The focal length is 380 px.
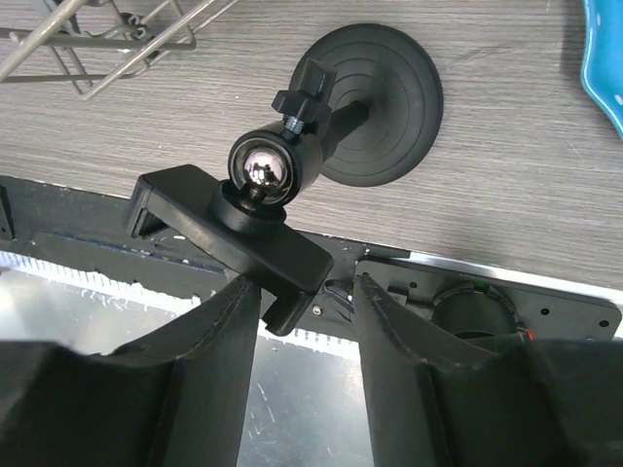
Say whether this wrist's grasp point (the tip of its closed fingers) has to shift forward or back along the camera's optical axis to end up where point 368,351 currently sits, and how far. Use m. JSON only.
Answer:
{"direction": "back", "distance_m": 0.053}

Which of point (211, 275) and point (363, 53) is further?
point (211, 275)

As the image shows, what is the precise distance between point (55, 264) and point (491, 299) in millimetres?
474

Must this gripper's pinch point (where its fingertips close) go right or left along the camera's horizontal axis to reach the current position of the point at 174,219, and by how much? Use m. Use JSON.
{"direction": "left", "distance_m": 0.045}

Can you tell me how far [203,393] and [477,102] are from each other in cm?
25.5

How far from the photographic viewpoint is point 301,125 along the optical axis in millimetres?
127

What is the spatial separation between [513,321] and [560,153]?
12.0cm

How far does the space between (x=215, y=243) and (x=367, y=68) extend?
0.19m

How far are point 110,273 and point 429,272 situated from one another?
347 mm

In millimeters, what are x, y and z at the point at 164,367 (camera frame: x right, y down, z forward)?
(-20, 18, 52)

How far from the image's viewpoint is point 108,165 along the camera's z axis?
0.37 metres

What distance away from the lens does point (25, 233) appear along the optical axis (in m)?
0.45

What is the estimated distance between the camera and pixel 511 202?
10.79 inches

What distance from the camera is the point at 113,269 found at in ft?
1.40

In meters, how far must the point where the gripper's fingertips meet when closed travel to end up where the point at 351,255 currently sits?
0.18

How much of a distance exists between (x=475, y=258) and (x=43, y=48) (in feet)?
1.36

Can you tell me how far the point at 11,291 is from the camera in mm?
508

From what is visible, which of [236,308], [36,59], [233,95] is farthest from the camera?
[36,59]

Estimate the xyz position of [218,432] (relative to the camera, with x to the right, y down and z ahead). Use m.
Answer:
(-0.020, 0.042, 0.080)

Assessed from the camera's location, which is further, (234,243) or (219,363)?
(234,243)

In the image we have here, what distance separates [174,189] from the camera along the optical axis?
0.14 m

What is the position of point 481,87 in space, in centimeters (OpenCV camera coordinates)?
(11.1, -9.6, 25.0)

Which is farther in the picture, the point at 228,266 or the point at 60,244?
the point at 60,244

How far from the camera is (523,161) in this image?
261 millimetres

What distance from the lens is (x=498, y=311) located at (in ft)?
0.87

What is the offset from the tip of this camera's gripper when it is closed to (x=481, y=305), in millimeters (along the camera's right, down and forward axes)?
(122, 34, 119)

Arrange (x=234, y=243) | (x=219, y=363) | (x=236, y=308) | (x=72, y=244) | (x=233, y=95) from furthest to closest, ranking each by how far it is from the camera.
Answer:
1. (x=72, y=244)
2. (x=233, y=95)
3. (x=234, y=243)
4. (x=236, y=308)
5. (x=219, y=363)
